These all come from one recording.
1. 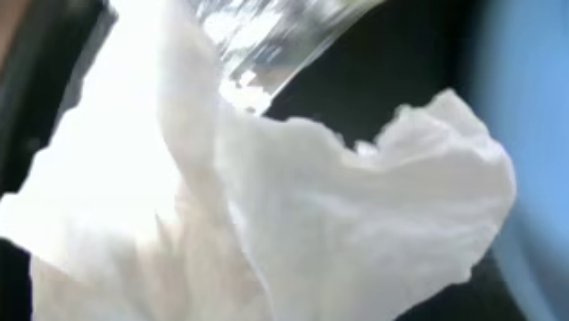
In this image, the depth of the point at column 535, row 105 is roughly 21.1 centimeters.
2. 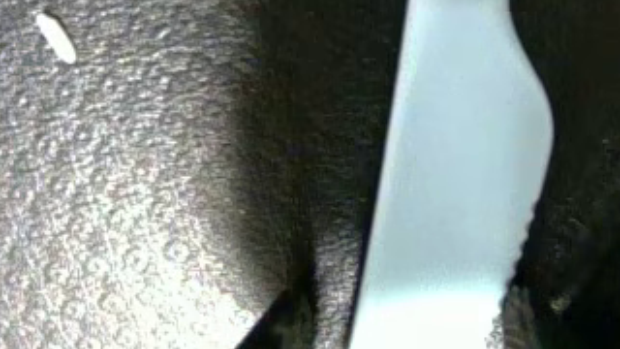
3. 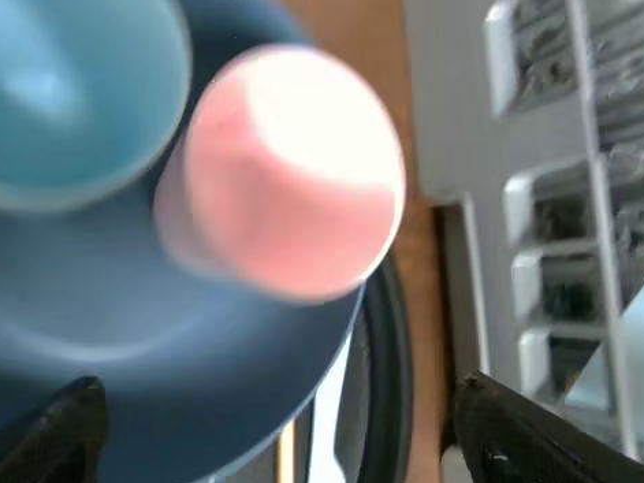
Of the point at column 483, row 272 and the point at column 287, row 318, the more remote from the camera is the point at column 483, row 272.
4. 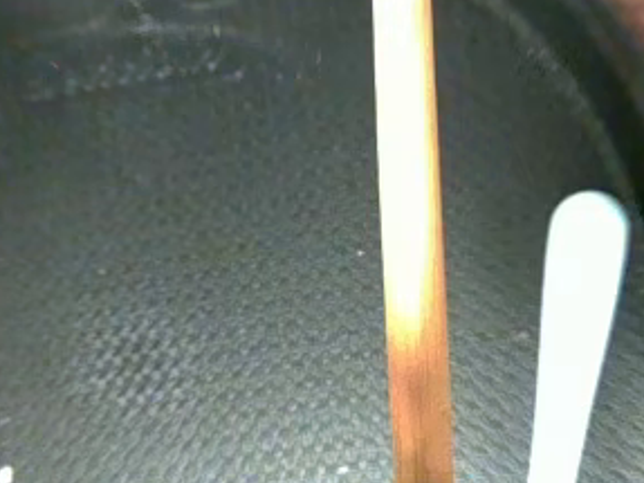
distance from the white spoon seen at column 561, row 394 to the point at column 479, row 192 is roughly 6.6 centimeters
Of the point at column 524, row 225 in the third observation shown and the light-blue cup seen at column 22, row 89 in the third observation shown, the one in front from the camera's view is the light-blue cup seen at column 22, row 89 in the third observation shown.
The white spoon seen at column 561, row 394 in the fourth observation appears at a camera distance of 20.2 centimeters.
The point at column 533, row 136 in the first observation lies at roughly 21.2 centimeters from the camera.
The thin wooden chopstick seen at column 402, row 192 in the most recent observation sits 9.1 centimeters from the camera.
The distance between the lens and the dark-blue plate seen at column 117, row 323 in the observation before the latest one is 17.5 centimeters.
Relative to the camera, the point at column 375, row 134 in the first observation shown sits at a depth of 20.3 centimeters.
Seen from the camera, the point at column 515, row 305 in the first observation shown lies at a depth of 21.9 centimeters.
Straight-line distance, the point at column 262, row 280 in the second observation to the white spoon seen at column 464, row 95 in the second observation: 4.1 centimeters.
